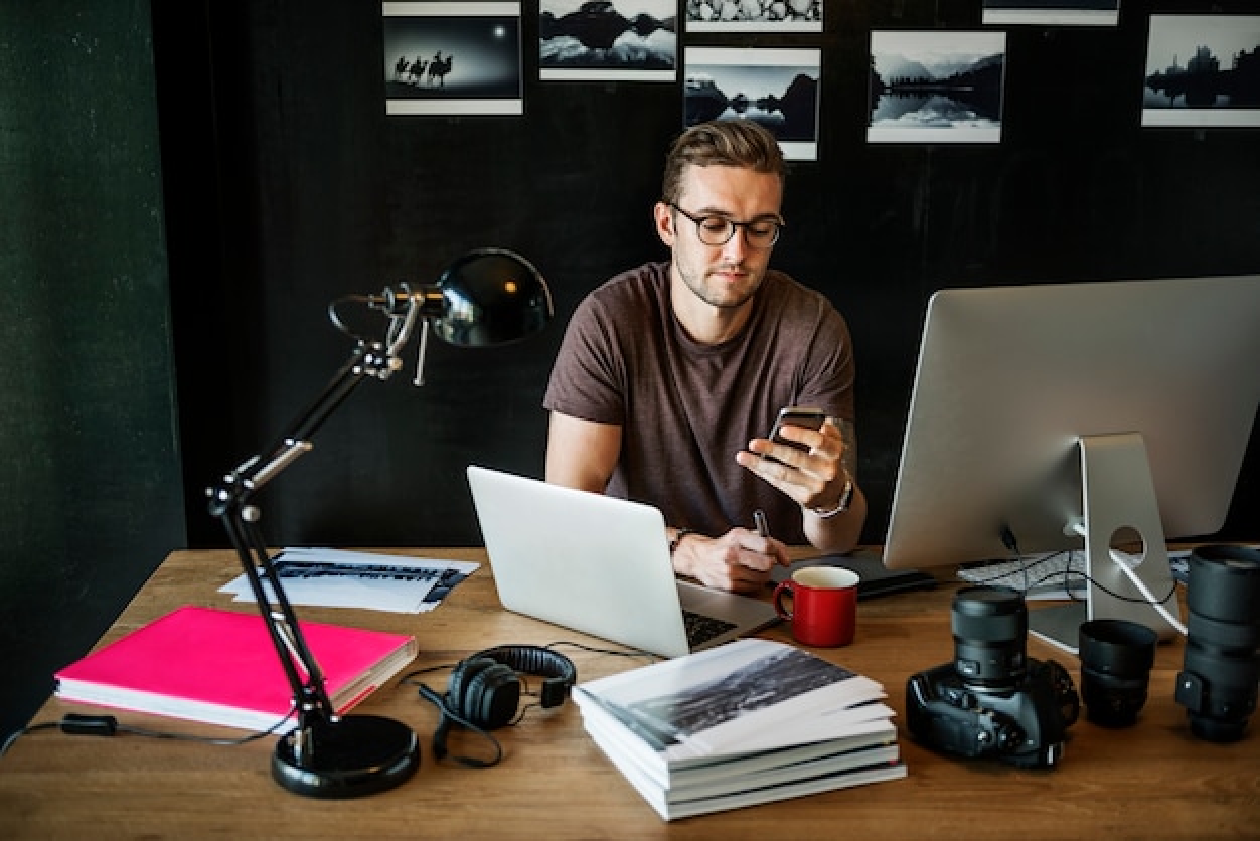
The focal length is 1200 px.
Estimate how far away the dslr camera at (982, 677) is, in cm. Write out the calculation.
Edges: (989, 586), (989, 761)
Real size ≈ 18.7 cm
Size in pixels = 761 - 586 = 175 px
Distance = focal length × real size / size in pixels = 1200 × 18.7 / 175 = 128.2 cm
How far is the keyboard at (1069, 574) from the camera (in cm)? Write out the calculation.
Edges: (956, 574), (1186, 574)
Real size ≈ 36.2 cm
Size in pixels = 1186 - 956 = 230 px
Distance = focal length × real size / size in pixels = 1200 × 36.2 / 230 = 188.9 cm
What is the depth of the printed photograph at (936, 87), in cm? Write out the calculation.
Edges: (868, 85), (1005, 85)
Real size ≈ 31.2 cm
Size in pixels = 1005 - 868 = 137 px
Distance = focal length × real size / size in pixels = 1200 × 31.2 / 137 = 273.3 cm
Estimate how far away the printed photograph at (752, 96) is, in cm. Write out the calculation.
Edges: (683, 103), (820, 103)
Real size ≈ 31.2 cm
Size in pixels = 820 - 683 = 137 px
Distance = focal length × real size / size in pixels = 1200 × 31.2 / 137 = 273.3 cm
